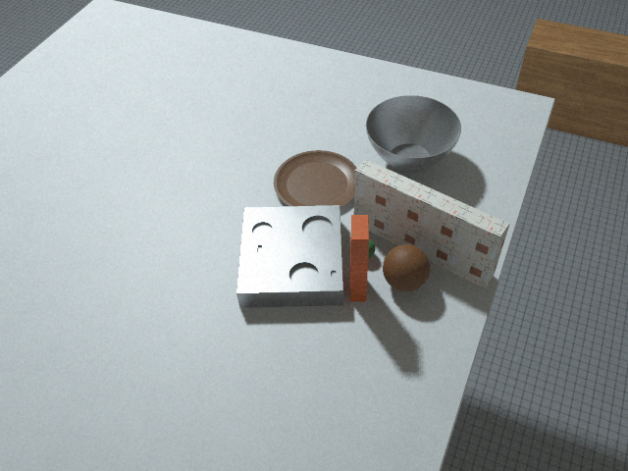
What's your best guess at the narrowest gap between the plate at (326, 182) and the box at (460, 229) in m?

0.026 m.

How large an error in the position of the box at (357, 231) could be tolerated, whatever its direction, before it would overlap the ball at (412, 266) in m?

0.023 m.

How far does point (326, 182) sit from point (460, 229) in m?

0.277 m.

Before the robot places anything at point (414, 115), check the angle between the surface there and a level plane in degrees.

61°.

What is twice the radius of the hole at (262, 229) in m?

0.031 m.

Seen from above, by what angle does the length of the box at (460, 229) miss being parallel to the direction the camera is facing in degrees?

52°.

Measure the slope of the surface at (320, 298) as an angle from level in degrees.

90°.

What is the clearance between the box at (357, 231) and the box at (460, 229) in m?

0.078 m.

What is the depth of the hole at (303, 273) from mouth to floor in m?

0.007 m.

